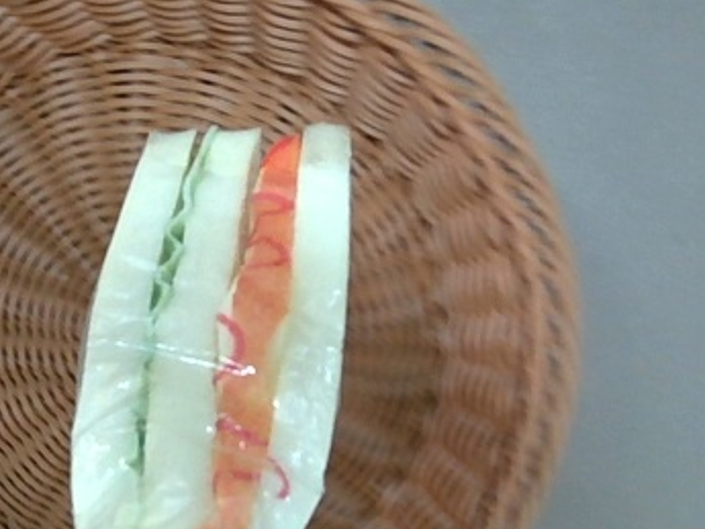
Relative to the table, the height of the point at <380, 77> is 4.1 cm.
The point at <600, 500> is 0.0 cm above the table.
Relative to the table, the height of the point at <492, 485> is 5.3 cm.
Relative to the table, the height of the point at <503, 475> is 5.6 cm.
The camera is 31.4 cm above the table.
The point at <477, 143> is 6.0 cm above the table.
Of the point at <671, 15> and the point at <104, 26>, the point at <104, 26> is higher.
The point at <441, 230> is 2.1 cm above the table.
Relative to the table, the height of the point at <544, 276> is 5.9 cm.
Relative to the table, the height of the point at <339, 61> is 3.5 cm.
